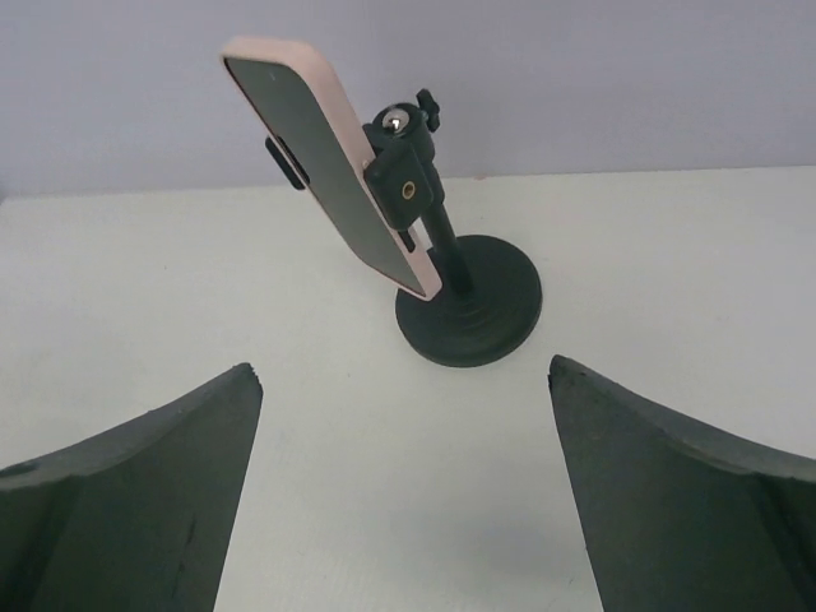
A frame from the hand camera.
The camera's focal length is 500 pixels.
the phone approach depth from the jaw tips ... 4.2 inches.
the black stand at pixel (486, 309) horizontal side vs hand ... Right.
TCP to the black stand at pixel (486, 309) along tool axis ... 6.0 inches.
